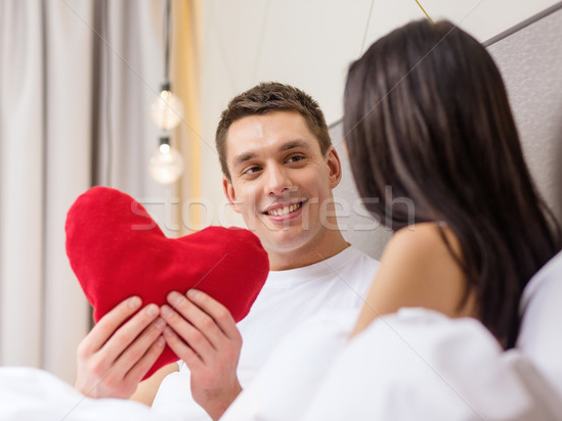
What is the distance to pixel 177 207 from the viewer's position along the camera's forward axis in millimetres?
1629

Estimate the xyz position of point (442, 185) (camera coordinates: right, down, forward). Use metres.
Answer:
(0.13, -0.02, 0.39)

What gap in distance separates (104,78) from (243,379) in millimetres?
1274

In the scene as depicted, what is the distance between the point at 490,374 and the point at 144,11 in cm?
164

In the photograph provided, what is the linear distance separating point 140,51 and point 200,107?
39 centimetres

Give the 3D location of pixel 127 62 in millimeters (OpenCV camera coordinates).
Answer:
(-520, -501, 1630)

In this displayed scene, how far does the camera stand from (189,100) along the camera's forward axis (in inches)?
61.1

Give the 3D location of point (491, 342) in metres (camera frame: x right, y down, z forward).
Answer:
(0.13, 0.08, 0.31)

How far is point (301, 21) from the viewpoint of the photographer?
0.85 m

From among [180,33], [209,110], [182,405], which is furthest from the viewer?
[180,33]

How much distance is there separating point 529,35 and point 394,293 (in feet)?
1.05

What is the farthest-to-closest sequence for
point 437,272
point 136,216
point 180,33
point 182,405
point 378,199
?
point 180,33 → point 182,405 → point 136,216 → point 378,199 → point 437,272

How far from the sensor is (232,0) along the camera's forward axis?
48.3 inches

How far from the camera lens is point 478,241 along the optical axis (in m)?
0.37

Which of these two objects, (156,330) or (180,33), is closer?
(156,330)

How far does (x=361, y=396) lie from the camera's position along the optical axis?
30cm

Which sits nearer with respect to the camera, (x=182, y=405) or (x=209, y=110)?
(x=182, y=405)

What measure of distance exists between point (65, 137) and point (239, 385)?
3.79ft

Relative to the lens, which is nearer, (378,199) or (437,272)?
(437,272)

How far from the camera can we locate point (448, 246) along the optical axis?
0.37 meters

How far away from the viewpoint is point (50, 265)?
1435mm

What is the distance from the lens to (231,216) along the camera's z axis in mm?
1101

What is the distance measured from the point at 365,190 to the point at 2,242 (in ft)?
4.37
